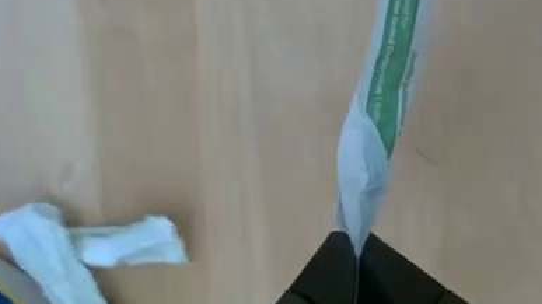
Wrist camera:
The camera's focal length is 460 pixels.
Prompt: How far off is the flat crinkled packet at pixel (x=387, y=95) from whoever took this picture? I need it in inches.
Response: Close to 4.5 in.

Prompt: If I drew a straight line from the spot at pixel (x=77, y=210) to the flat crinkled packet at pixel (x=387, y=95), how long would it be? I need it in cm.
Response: About 14.5 cm, straight-line.

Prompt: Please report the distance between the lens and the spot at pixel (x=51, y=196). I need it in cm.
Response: 20.0 cm, roughly.

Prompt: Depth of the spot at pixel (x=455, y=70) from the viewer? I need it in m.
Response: Around 0.142 m.

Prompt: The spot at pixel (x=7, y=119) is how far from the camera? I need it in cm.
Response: Close to 19.6 cm.

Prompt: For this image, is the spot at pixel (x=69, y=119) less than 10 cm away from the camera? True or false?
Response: false

